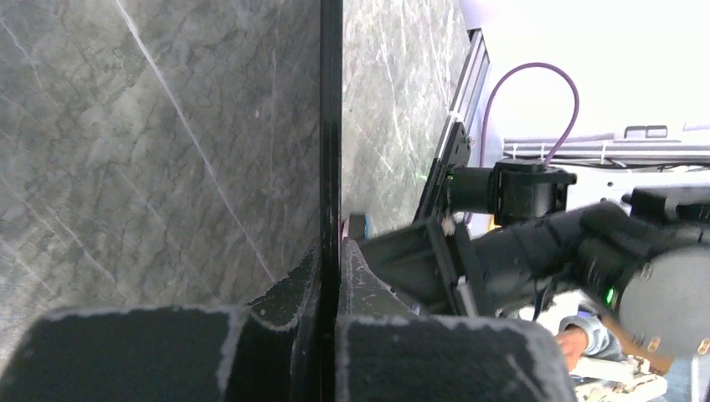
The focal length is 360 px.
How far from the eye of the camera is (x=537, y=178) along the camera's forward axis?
1.330 feet

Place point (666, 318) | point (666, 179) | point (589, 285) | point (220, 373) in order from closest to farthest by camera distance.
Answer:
point (220, 373), point (666, 318), point (589, 285), point (666, 179)

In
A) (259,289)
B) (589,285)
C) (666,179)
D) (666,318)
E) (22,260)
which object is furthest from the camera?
(666,179)

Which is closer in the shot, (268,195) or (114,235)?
(114,235)

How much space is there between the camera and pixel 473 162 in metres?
0.623

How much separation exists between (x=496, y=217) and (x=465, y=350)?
1.491 ft

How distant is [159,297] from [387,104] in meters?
0.275

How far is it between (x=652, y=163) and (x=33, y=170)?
0.871m

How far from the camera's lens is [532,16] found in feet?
1.828

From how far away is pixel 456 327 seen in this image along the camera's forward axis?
3.3cm

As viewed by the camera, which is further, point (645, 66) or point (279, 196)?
point (645, 66)

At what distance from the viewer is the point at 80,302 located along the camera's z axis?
0.164 metres

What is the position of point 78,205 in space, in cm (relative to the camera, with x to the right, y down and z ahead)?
(-12.4, 0.1, 16.0)

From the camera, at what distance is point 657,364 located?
172mm

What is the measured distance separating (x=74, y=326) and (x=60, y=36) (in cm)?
17.3

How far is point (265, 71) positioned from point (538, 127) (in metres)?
0.672

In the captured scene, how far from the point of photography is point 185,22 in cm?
19.4

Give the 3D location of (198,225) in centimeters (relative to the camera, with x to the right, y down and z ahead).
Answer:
(-9.1, 1.3, 21.0)

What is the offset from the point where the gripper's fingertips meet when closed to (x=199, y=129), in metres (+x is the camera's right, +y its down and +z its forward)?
(-0.082, -0.060, 0.056)

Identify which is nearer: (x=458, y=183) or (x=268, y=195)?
(x=268, y=195)

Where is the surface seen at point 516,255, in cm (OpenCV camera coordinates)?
(11.3, 3.7, 25.1)

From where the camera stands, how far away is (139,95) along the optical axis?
17.8cm

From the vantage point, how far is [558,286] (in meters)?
0.245

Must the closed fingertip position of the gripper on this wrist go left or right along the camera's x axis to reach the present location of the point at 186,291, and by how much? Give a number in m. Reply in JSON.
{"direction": "left", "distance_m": 0.090}

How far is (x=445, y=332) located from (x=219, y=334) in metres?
0.021

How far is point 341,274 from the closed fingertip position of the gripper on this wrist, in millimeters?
48

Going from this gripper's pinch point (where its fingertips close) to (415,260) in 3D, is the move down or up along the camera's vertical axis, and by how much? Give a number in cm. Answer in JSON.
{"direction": "down", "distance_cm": 2.6}
